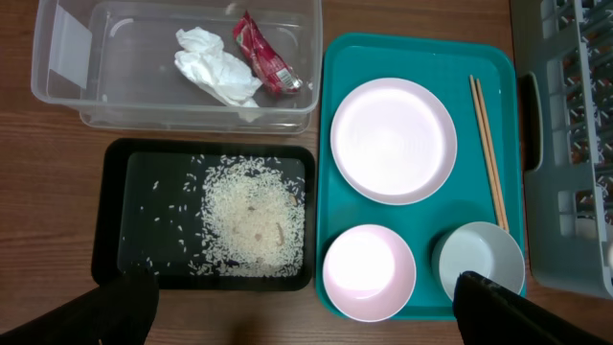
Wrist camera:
pixel of the wrapper = [262, 53]
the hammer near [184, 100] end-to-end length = Not in the image.
